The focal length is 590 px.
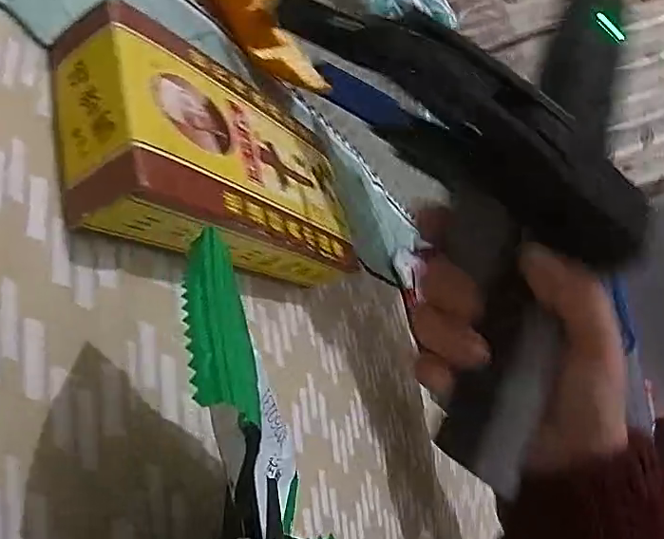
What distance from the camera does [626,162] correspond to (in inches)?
51.48

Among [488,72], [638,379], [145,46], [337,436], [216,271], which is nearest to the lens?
[216,271]

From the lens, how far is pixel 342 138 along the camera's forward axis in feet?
1.157

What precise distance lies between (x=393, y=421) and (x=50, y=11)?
224 mm

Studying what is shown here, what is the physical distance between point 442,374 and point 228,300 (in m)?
0.132

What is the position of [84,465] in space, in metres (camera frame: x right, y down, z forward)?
(-0.049, 0.039, 0.105)

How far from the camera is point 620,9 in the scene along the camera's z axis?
0.197 m

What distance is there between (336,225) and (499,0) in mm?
1542

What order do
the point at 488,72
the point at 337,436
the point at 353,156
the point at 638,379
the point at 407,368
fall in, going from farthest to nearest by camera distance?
the point at 638,379 → the point at 353,156 → the point at 407,368 → the point at 337,436 → the point at 488,72

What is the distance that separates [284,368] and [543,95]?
128 millimetres

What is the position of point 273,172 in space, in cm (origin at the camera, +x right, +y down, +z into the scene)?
(-1.7, -3.0, 17.5)

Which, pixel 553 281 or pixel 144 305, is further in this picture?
pixel 553 281

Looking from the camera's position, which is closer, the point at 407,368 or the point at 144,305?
the point at 144,305

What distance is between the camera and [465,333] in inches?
8.32

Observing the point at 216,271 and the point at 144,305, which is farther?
the point at 144,305

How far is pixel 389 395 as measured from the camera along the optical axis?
0.276m

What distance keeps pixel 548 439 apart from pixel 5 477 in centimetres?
21.4

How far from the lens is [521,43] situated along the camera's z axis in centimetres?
143.9

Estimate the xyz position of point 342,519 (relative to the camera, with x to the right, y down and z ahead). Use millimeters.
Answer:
(5, 89, 196)

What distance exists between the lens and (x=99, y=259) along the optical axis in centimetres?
12.9

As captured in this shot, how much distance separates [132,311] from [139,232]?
1.9 cm

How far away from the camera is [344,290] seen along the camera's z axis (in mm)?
264

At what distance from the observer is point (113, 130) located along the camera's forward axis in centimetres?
11.9
